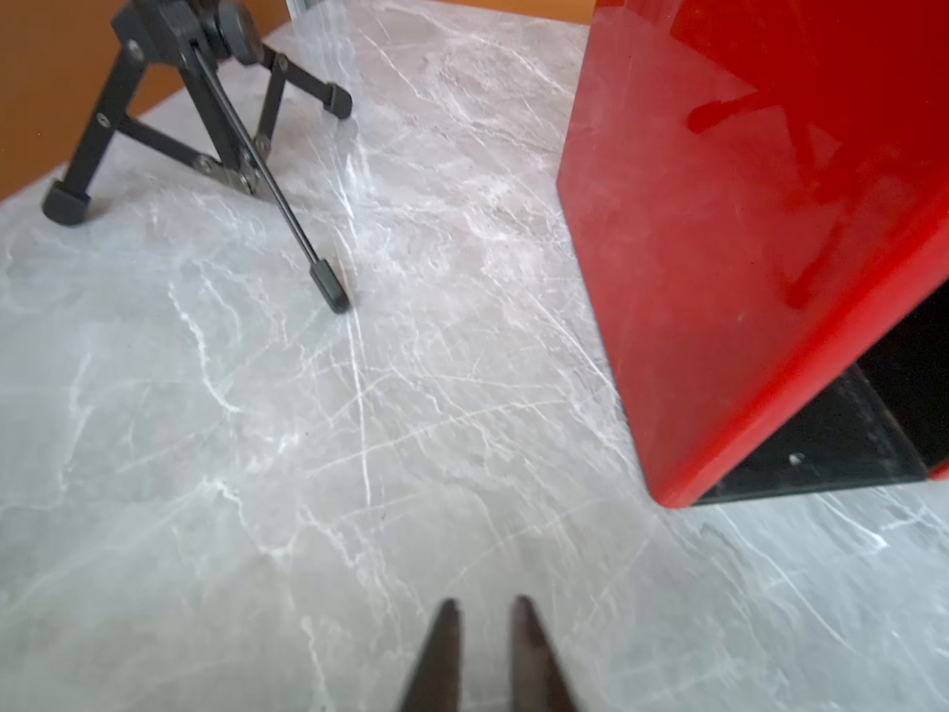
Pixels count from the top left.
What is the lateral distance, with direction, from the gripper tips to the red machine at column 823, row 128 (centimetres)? 6.0 cm right
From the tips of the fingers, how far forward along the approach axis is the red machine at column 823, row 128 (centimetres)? 2.8 cm
